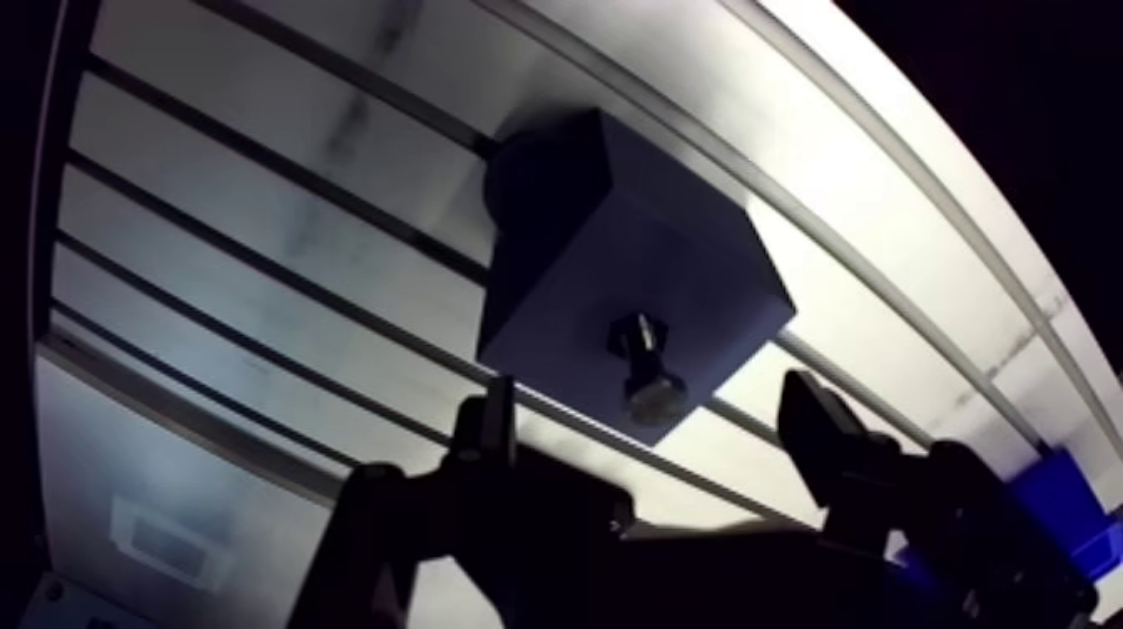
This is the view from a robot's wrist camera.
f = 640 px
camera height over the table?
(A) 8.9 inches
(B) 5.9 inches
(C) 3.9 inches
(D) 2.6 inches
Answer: A
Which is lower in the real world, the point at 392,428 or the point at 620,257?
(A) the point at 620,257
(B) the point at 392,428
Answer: B
